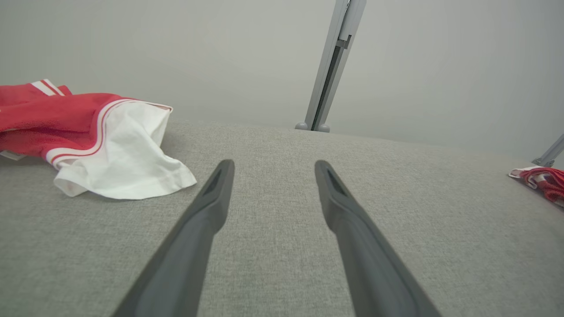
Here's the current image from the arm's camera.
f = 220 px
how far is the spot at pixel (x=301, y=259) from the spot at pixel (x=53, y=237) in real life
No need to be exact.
It's about 7 inches.
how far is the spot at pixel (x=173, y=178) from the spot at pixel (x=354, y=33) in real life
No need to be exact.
It's about 22 inches.
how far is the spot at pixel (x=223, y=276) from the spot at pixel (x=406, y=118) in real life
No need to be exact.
It's about 30 inches.
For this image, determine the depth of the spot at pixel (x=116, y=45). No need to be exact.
20 inches.
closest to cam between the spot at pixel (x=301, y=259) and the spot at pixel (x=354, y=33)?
The spot at pixel (x=301, y=259) is closer to the camera.
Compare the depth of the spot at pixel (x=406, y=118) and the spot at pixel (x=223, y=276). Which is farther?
That's the spot at pixel (x=406, y=118).
